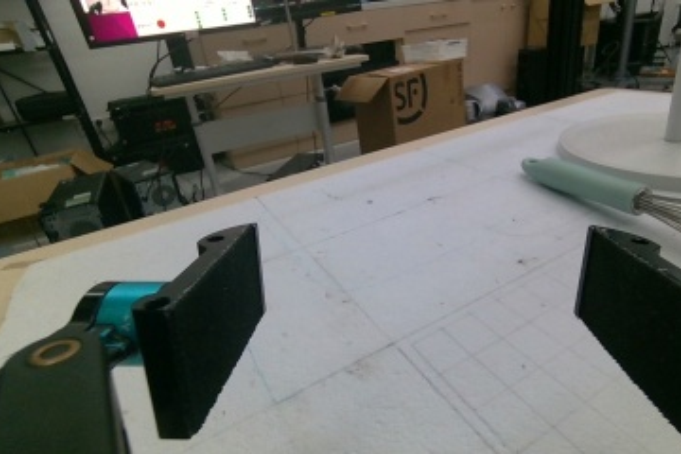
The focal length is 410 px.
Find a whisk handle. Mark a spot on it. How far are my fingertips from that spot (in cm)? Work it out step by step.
Where the fingertips would meet: at (415, 254), depth ≈ 11.4 cm
Whisk handle: at (585, 186), depth ≈ 31.4 cm
Ahead = object depth - fingertip depth = 31.4 - 11.4 = 20.0 cm
Right of the fingertips ≈ 14.7 cm
Down from the fingertips ≈ -3.9 cm
Straight-line distance = √(ahead² + right² + down²) = √(20.0² + 14.7² + (-3.9)²) = 25.1 cm
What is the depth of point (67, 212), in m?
1.284
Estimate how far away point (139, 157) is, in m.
2.391
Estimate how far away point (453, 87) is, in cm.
207.8
